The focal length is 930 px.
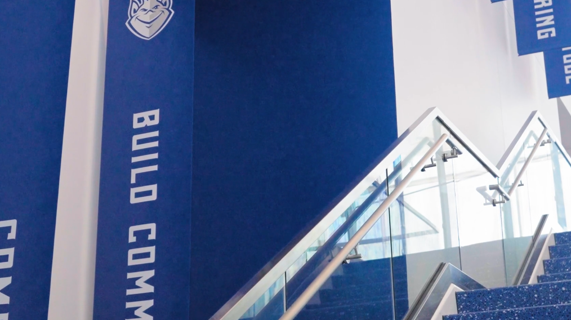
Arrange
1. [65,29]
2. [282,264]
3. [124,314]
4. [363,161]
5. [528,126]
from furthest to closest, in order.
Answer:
[528,126], [363,161], [124,314], [65,29], [282,264]

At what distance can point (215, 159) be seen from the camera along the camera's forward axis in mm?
6047

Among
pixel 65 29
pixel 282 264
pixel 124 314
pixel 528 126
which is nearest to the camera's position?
pixel 282 264

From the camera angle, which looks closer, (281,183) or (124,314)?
(124,314)

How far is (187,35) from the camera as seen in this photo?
4958mm

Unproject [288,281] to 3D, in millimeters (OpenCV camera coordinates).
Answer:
(11, 402, 3133)

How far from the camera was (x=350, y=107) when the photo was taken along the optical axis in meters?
5.67

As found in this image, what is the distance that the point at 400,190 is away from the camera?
4.24 metres

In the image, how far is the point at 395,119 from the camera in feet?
18.1

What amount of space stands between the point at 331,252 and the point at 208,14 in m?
3.21

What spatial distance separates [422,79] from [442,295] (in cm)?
190

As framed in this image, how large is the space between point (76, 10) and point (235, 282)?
6.21ft

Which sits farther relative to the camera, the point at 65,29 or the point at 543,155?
the point at 543,155

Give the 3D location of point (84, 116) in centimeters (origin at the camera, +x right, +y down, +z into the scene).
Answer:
(-113, -24, 526)

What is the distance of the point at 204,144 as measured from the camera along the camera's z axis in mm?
6114

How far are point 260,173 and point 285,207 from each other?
295 millimetres

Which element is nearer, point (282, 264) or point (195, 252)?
point (282, 264)

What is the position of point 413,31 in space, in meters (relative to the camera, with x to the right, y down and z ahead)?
(0.84, -0.85, 6.12)

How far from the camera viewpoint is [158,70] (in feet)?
16.4

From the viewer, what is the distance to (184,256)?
472 centimetres

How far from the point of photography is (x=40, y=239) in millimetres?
3632

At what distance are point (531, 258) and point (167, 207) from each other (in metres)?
3.02

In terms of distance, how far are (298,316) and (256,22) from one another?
3260mm
